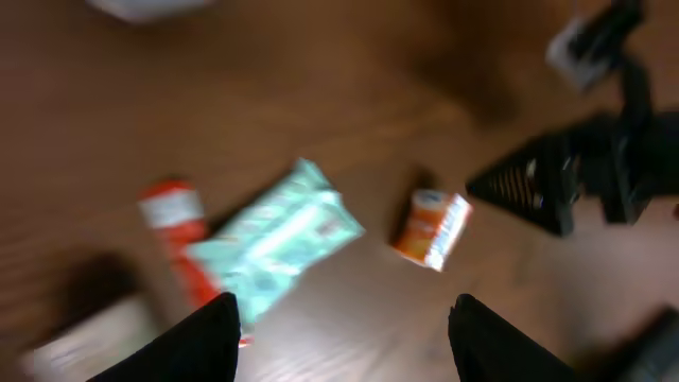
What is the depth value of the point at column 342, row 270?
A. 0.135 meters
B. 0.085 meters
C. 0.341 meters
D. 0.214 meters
C
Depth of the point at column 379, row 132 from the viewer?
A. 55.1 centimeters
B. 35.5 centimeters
B
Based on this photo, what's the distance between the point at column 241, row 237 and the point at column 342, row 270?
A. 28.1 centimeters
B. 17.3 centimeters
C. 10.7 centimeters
C
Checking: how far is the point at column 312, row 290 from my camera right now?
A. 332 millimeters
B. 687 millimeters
A
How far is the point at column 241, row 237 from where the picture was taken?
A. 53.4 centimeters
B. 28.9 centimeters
B
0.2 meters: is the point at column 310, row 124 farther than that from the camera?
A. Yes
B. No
A
